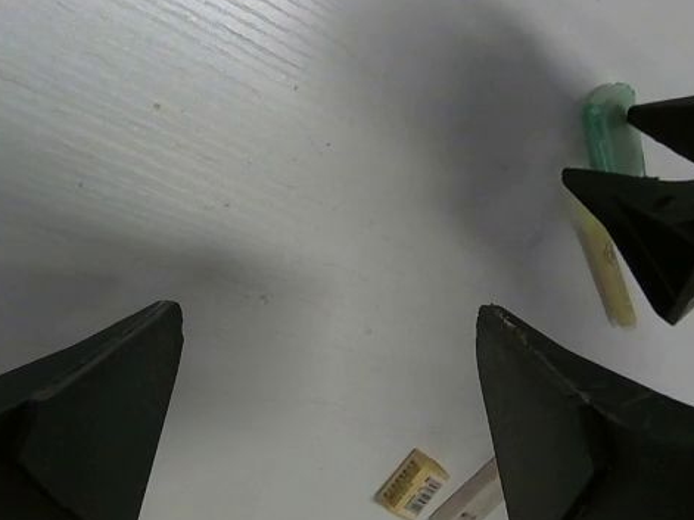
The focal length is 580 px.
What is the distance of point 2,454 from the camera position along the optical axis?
0.075m

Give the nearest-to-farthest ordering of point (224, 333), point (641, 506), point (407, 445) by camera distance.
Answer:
point (641, 506), point (224, 333), point (407, 445)

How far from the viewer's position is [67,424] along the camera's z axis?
91mm

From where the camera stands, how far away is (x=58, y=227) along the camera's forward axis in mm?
192

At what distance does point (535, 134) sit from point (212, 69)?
15.1 centimetres

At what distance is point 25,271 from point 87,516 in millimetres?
119

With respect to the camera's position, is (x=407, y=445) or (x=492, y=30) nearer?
(x=492, y=30)

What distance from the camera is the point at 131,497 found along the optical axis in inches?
4.67

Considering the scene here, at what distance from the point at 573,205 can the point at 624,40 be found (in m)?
0.081

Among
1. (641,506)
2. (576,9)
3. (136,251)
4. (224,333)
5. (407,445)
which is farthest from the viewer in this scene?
(407,445)

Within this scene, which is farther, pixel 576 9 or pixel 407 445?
pixel 407 445

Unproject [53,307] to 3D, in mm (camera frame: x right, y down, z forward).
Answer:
(-102, 16, 200)

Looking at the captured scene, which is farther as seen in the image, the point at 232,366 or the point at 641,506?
the point at 232,366

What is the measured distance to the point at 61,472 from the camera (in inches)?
3.55

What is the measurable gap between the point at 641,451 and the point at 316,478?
23.6 cm

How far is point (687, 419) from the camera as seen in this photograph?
0.247 feet

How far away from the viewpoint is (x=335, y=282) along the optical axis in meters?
0.247

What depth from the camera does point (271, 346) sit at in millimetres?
244

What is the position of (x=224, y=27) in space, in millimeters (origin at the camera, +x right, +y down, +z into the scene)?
(-41, -78, 193)

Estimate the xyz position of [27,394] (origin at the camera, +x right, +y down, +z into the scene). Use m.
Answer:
(-0.048, 0.020, 0.087)

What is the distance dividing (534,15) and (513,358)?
186mm

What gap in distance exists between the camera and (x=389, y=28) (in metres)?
0.218

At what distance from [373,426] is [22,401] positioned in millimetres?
219
